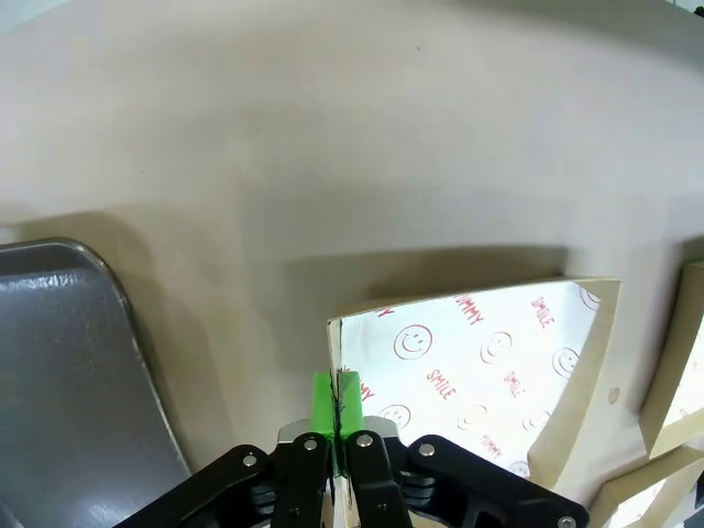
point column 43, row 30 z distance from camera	4.7in
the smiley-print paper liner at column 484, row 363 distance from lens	7.2in
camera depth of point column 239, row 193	6.1in
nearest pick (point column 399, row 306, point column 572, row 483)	Point column 399, row 306
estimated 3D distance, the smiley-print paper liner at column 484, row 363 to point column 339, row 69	5.8in
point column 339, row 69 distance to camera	5.6in
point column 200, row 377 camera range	7.3in
